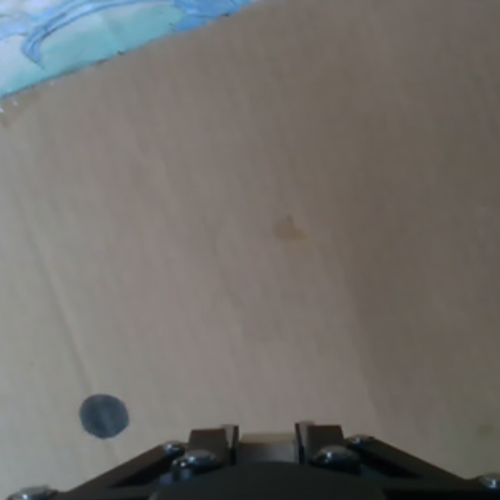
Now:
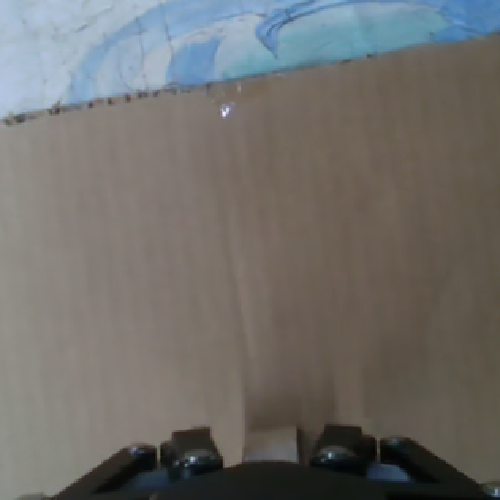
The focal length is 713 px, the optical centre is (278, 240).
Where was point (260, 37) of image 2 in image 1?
[25, 53]
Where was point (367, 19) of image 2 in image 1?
[114, 22]
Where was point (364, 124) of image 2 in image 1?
[127, 113]
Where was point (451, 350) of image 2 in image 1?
[235, 288]
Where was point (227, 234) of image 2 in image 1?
[29, 228]
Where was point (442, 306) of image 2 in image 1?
[220, 253]
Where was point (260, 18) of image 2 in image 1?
[22, 37]
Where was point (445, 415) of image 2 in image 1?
[239, 342]
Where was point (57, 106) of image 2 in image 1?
out of view
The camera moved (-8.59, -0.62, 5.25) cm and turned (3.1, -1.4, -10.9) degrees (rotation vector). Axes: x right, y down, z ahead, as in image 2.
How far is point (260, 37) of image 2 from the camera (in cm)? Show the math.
Same point in image 1: (25, 53)
Lens distortion: small
Corrected for the turn = (25, 53) rotated by (-3.1, 1.4, 10.9) degrees = (83, 53)
Shift in x = 83 - 260 = -177 px
Pixels from centre = 83 - 278 = -195 px
Depth = (focal length * move right - pixels from centre * move ahead) / shift = (713 * (-8.59) - (-195) * 5.25) / (-177) = (-6124.67 - (-1023.75)) / (-177) = -5100.92 / (-177) = 28.8 cm
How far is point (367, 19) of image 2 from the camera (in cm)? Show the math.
Same point in image 1: (114, 22)
Lens distortion: small
Corrected for the turn = (114, 22) rotated by (-3.1, 1.4, 10.9) degrees = (174, 39)
Shift in x = 174 - 367 = -193 px
Pixels from centre = 174 - 278 = -104 px
Depth = (focal length * move right - pixels from centre * move ahead) / shift = (713 * (-8.59) - (-104) * 5.25) / (-193) = (-6124.67 - (-546)) / (-193) = -5578.67 / (-193) = 28.9 cm
